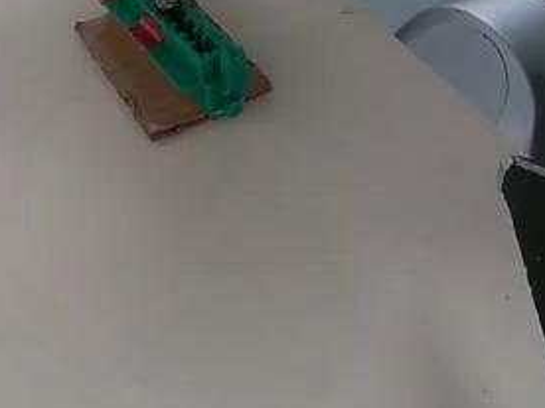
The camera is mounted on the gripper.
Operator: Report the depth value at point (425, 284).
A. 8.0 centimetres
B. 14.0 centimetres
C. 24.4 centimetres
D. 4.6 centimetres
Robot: B
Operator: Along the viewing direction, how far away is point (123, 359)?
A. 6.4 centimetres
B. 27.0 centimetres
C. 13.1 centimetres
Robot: C
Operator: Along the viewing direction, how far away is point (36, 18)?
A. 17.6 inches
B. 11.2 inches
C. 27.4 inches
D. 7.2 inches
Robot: D
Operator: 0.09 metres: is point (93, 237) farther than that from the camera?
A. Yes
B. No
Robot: A
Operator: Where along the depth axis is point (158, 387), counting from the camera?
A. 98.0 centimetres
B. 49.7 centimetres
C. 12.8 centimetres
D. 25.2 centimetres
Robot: C
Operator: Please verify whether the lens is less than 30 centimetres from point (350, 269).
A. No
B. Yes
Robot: B
